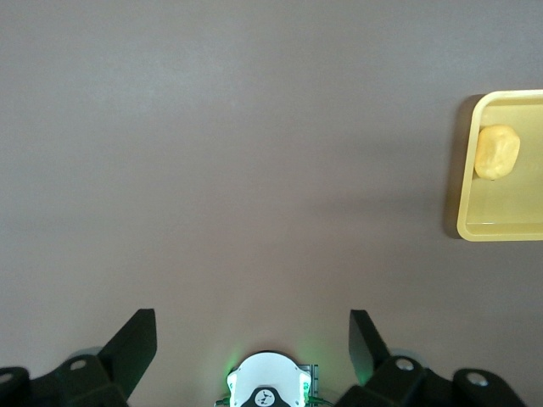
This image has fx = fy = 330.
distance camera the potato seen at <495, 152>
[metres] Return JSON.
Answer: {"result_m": 0.538}
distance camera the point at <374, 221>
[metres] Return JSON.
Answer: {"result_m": 0.614}
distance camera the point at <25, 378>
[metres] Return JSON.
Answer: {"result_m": 0.099}
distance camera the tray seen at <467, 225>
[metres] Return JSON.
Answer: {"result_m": 0.605}
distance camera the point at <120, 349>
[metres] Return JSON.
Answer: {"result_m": 0.117}
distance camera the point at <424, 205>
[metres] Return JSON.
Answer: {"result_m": 0.601}
